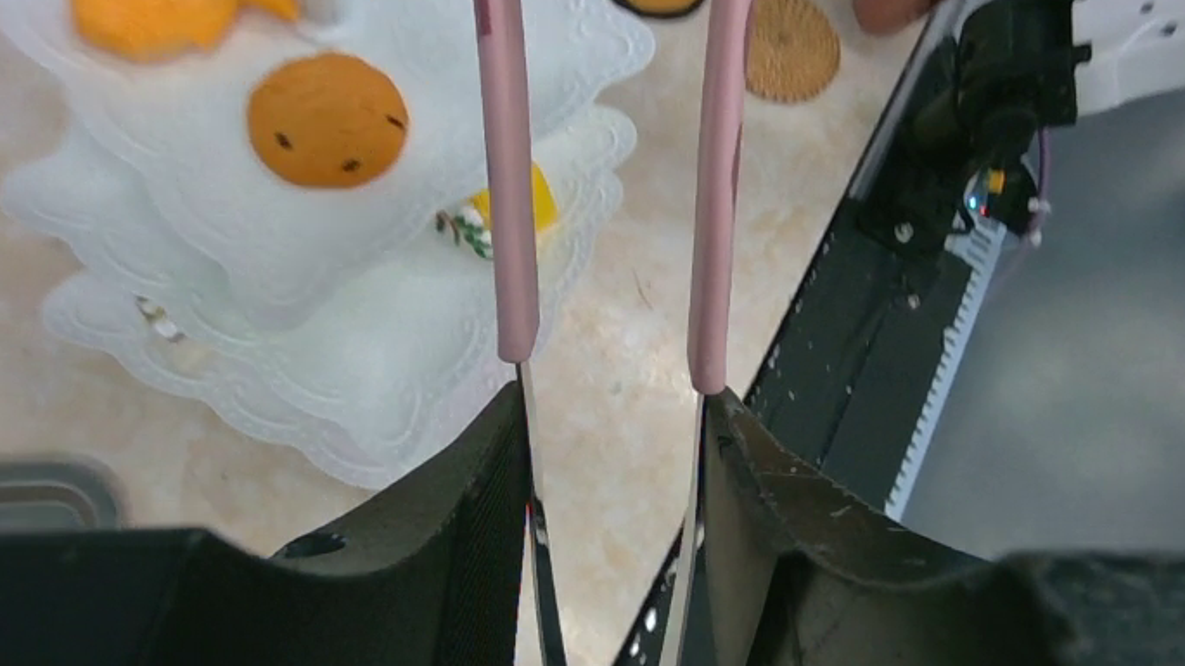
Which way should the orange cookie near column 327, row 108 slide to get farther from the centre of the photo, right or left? Left
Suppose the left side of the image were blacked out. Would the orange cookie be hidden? Yes
